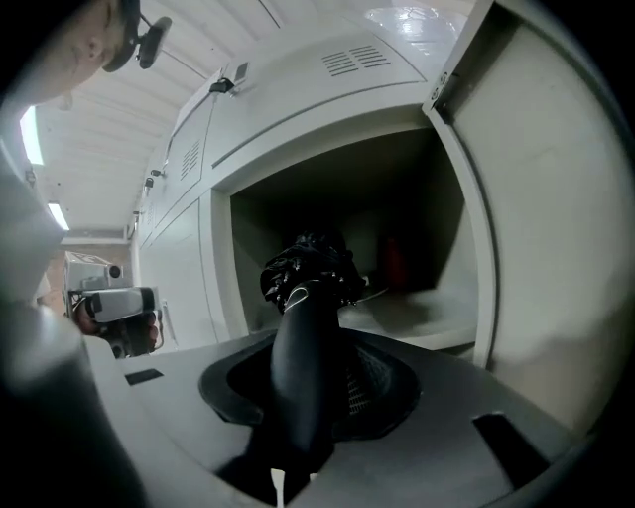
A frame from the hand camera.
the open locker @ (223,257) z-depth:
7 inches
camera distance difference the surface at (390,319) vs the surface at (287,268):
3 inches
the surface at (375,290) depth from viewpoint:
14 inches
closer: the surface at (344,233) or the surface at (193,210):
the surface at (193,210)
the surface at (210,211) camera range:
6 inches
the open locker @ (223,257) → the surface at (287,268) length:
4 inches
